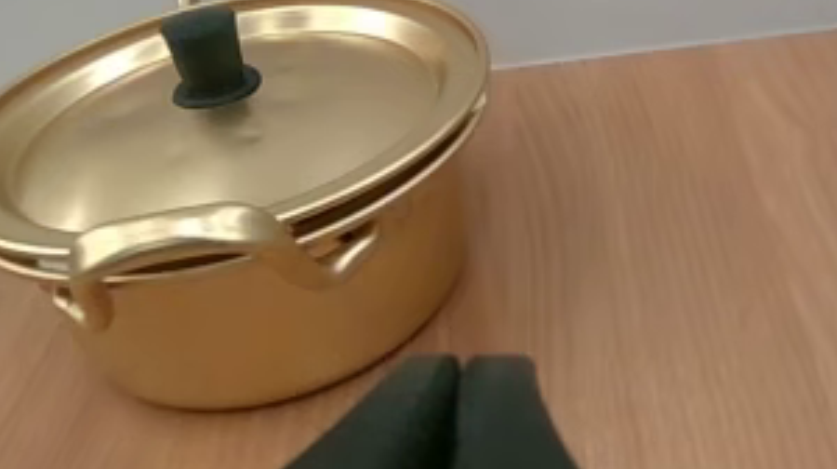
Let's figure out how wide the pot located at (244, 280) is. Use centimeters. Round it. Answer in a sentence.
Edge to edge, the pot located at (244, 280) spans 15 cm.

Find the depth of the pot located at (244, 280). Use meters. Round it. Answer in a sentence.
Looking through the camera, the pot located at (244, 280) is about 0.29 m away.

